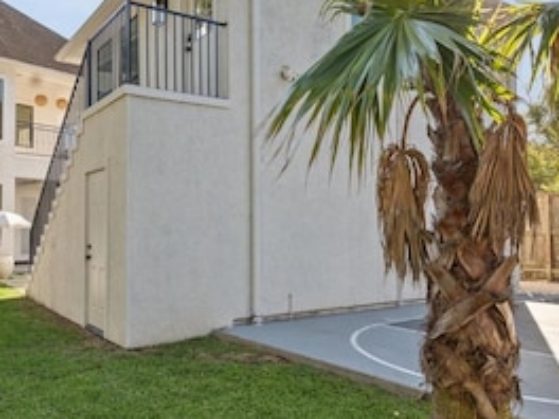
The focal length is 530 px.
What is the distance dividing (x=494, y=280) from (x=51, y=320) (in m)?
8.48

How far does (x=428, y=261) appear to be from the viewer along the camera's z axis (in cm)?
218

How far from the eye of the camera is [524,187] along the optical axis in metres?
2.07

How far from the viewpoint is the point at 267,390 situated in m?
5.27

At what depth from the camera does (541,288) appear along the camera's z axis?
510 inches

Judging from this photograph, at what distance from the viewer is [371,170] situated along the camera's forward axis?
946cm

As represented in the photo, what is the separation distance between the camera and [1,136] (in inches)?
650

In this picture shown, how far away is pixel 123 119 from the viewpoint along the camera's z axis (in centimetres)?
690

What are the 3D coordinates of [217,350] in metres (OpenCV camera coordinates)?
(-0.86, 1.86, 6.87)

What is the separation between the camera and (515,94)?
7.47 feet

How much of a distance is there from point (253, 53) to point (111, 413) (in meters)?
5.62

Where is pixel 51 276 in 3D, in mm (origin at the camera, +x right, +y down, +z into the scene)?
(-4408, 1284, 9764)

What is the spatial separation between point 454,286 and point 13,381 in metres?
5.22

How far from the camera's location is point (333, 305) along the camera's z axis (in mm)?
9013

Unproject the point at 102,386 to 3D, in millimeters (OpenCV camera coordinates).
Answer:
(-1897, 1874, 5420)

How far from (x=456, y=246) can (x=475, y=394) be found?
567mm

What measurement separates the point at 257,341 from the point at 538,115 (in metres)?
5.41

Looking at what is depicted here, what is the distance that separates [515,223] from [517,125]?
37 cm
